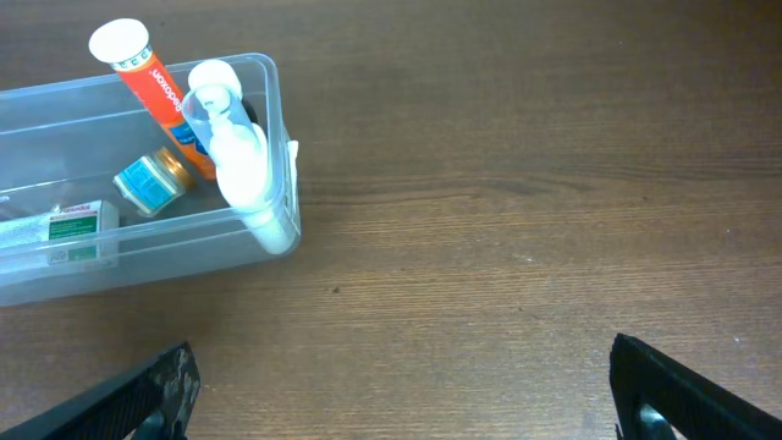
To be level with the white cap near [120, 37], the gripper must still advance 196 mm.
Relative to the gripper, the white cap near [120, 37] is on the left.
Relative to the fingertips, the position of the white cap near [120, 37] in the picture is higher.
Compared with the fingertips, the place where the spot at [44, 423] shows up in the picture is lower.
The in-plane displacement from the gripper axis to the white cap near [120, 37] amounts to 167 mm left and 72 mm up.
